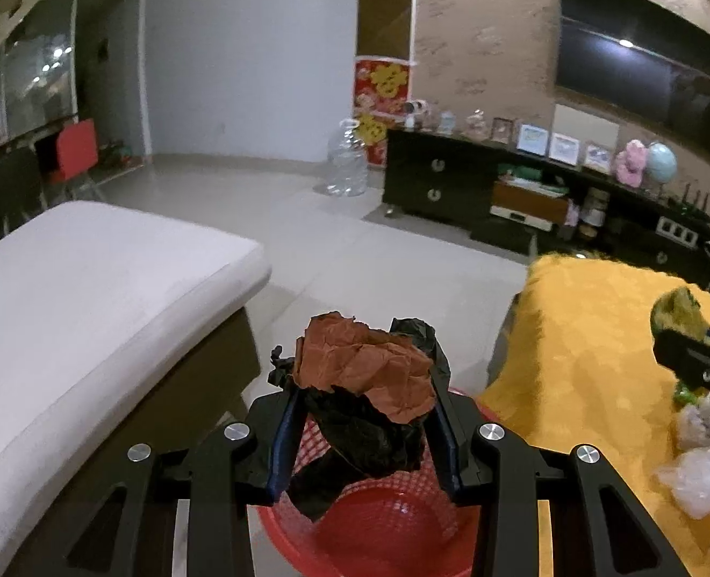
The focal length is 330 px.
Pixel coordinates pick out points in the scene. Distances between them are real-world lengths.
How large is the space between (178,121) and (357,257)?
2.50 metres

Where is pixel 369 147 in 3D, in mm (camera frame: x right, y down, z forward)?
(84, -848, 1873)

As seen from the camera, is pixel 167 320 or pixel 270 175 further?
pixel 270 175

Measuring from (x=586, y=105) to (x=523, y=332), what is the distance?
61.81 inches

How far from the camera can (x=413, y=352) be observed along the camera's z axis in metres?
0.09

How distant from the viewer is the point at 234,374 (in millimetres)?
541

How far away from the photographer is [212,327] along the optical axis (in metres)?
0.43

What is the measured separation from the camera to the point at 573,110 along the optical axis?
123.9cm

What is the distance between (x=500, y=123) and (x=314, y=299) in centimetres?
106.7

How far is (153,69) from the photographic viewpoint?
7.523 ft

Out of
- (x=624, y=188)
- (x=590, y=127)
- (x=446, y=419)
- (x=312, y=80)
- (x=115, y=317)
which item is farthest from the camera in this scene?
(x=312, y=80)

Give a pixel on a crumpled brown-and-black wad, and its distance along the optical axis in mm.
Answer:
[366, 389], 87 mm

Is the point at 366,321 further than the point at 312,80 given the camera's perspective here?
No

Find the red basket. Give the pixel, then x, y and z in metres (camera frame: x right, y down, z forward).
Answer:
[393,539], at (0.043, 0.293, 0.306)

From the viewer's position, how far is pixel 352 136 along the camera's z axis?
1.72 meters

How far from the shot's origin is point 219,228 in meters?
1.51

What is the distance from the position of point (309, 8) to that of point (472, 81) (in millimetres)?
1132

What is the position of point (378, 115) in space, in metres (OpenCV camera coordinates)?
(0.130, -1.001, 1.740)

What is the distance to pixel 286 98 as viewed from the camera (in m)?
1.97
